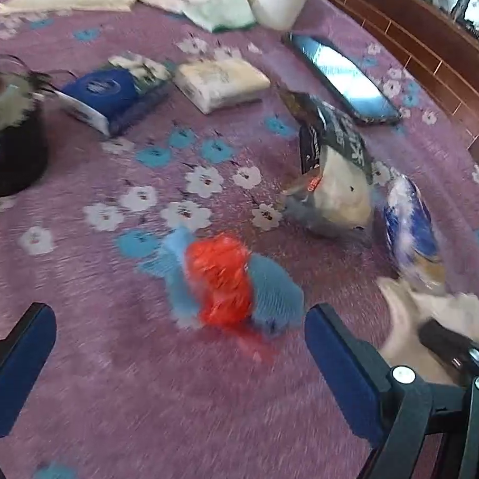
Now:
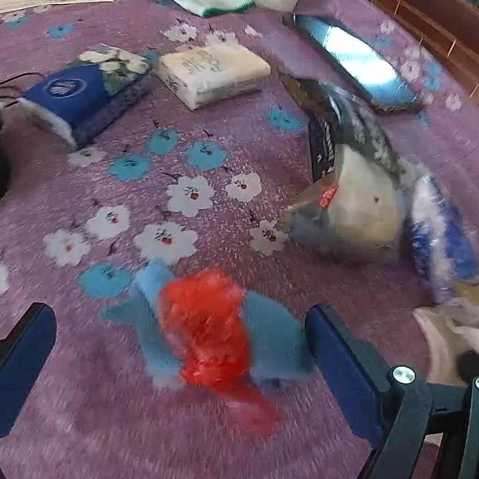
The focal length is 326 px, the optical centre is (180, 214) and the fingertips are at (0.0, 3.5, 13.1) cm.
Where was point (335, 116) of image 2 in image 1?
[321, 124]
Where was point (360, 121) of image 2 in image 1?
[342, 128]
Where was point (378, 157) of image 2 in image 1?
[355, 157]
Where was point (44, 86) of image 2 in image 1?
[82, 84]
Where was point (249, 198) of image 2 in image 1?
[251, 186]
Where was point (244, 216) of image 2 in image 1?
[247, 199]
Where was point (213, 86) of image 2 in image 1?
[223, 95]
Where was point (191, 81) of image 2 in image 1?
[205, 89]
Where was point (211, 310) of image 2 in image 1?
[224, 264]
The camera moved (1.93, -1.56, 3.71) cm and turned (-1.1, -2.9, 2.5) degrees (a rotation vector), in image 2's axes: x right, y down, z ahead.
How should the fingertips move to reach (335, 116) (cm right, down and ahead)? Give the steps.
Match in image 1: (321, 124)
Lens distortion: too large to triangulate
Depth ~ 14.2 cm
Right of the camera ~ 7.6 cm
Down from the camera ~ -4.8 cm
Offset = (right, down, depth) - fingertips = (7.6, -4.8, 14.2) - (0.0, 3.5, 13.1) = (7.6, -8.3, 1.1) cm
If I closed now, would that point be between the fingertips? no
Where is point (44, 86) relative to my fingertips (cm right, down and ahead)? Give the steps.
Match in image 1: (82, 84)
Lens distortion: too large to triangulate
Depth ~ 17.4 cm
Right of the camera ~ -8.3 cm
Down from the camera ~ -7.7 cm
Offset = (right, down, depth) - fingertips = (-8.3, -7.7, 17.4) - (0.0, 3.5, 13.1) = (-8.3, -11.2, 4.3) cm
If I closed now, would that point be between the fingertips? no
